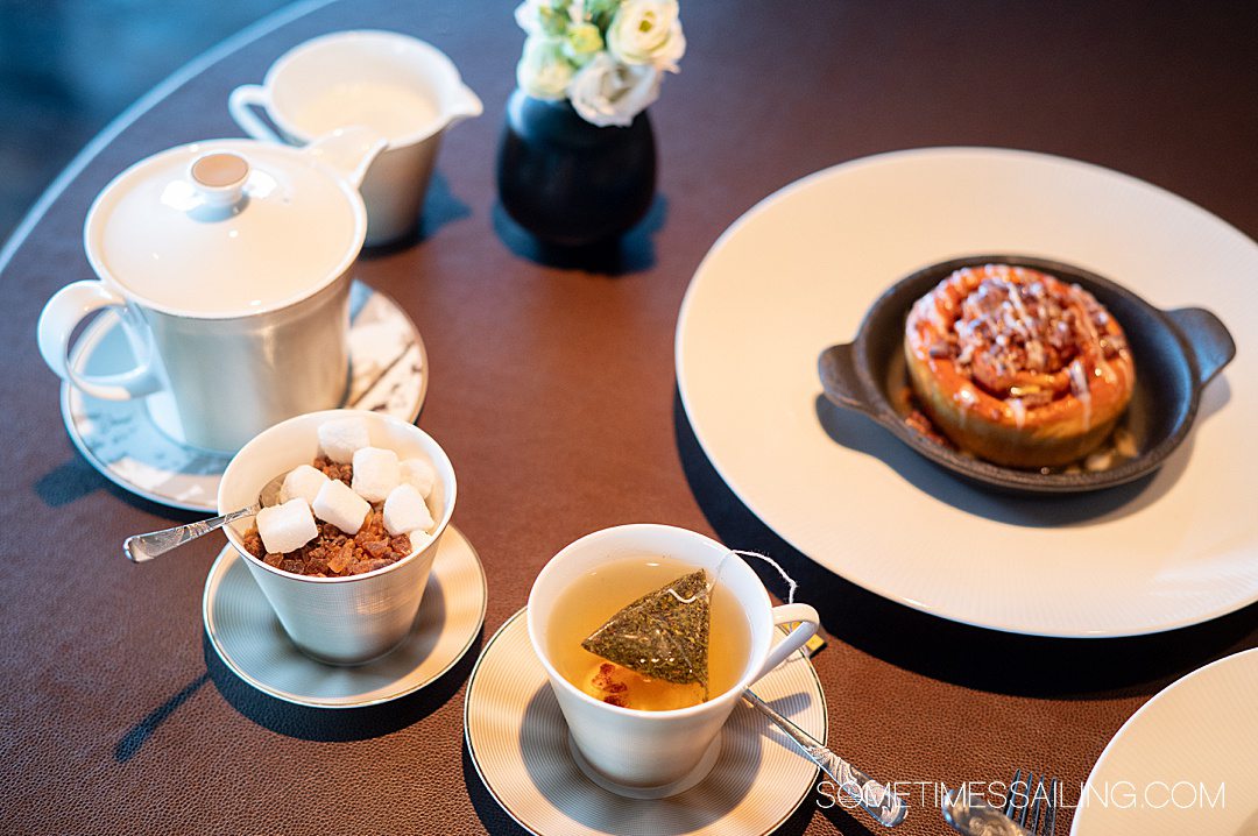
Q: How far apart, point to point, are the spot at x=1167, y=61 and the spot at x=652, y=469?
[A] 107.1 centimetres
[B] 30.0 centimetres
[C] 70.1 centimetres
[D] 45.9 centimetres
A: [D] 45.9 centimetres
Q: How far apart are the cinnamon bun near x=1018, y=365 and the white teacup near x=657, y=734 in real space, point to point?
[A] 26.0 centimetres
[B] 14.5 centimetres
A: [A] 26.0 centimetres
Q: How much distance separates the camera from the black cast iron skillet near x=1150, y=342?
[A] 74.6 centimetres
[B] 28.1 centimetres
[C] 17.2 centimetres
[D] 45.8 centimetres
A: [A] 74.6 centimetres
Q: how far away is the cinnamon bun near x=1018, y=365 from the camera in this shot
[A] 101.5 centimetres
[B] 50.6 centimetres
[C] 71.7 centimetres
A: [C] 71.7 centimetres
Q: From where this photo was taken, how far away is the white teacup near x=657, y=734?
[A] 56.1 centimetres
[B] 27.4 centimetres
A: [A] 56.1 centimetres
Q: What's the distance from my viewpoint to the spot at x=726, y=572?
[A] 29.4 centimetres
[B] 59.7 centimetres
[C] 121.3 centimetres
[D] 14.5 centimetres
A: [B] 59.7 centimetres
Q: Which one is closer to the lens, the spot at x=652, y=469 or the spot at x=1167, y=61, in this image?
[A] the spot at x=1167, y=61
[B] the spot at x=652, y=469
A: [B] the spot at x=652, y=469
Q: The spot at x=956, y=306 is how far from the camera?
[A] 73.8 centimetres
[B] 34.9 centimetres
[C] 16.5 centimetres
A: [A] 73.8 centimetres
